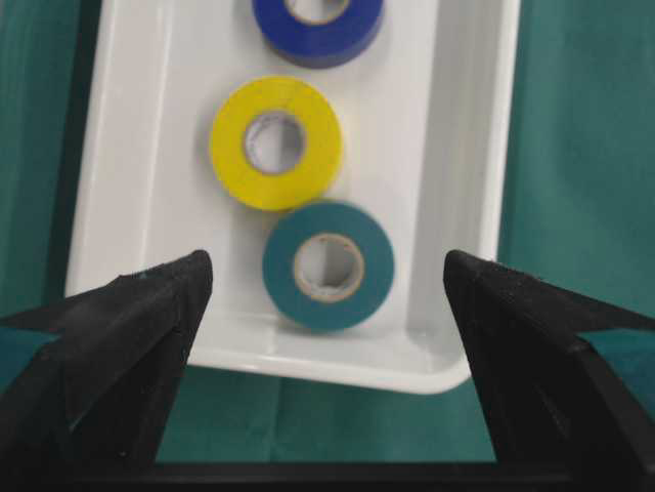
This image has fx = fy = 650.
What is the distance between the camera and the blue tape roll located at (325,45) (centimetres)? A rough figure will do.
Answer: Approximately 36 centimetres.
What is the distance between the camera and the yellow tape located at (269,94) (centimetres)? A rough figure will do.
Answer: Approximately 37 centimetres.
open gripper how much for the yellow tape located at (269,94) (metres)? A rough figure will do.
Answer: Approximately 0.07 metres.
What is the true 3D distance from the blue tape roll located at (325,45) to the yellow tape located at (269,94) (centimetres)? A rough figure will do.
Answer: Approximately 4 centimetres.
